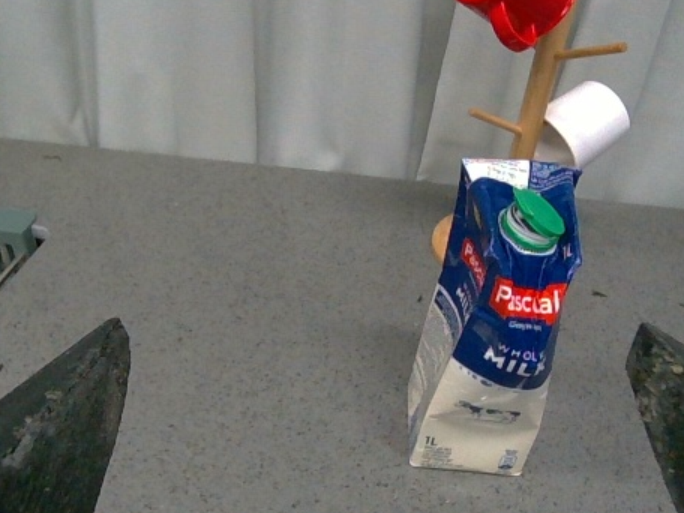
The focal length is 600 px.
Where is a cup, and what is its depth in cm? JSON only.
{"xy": [587, 117], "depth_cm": 51.6}
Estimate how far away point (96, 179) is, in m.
0.689
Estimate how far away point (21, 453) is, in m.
0.069
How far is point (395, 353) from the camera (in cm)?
48.5
